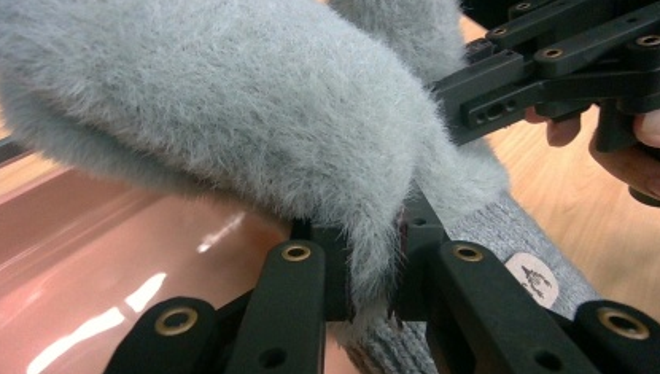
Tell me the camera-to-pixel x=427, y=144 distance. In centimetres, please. 9.9 cm.
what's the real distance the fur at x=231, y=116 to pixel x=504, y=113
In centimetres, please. 8.2 cm.
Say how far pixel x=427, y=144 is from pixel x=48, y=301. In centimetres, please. 25.5 cm.
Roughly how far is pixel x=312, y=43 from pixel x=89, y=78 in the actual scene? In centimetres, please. 5.6 cm.
